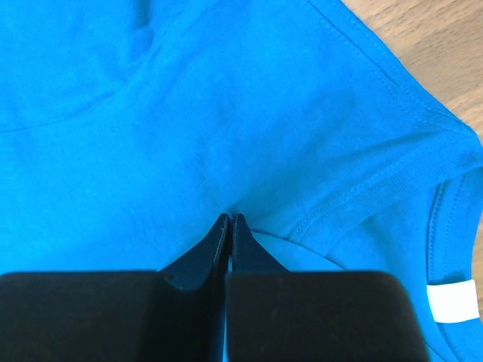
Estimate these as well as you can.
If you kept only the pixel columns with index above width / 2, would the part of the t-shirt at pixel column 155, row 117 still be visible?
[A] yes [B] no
B
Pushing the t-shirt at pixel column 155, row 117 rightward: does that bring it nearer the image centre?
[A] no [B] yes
B
